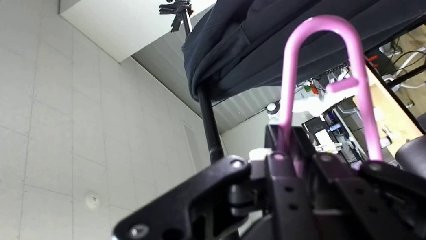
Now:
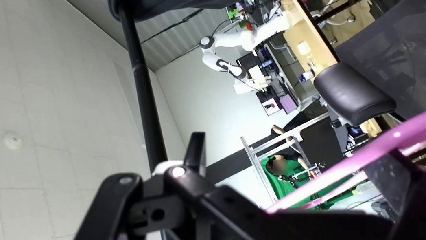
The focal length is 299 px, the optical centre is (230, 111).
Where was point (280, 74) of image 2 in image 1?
[350, 138]
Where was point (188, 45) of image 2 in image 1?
[254, 109]
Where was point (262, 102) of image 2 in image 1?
hidden
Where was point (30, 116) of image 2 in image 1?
[109, 176]
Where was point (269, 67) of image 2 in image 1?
[337, 130]
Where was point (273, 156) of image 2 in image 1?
hidden
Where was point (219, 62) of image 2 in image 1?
hidden
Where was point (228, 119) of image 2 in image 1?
hidden
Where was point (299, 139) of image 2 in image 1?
hidden
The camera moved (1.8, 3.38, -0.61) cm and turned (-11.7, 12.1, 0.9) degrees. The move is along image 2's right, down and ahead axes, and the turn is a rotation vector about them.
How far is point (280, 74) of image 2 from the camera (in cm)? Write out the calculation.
Same point in image 1: (350, 138)
Lens distortion: small
With the camera's turn undone = (350, 138) rotated by (11.7, -12.1, -0.9) degrees = (281, 75)
Parallax in x = 281 − 280 = 1 px, too small to triangulate
Estimated depth ≈ 471.6 cm
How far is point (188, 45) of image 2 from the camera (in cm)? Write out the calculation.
Same point in image 1: (254, 109)
Lens distortion: small
With the camera's turn undone = (254, 109) rotated by (11.7, -12.1, -0.9) degrees = (190, 47)
Parallax in x = 190 − 188 = 2 px, too small to triangulate
Estimated depth ≈ 488.6 cm
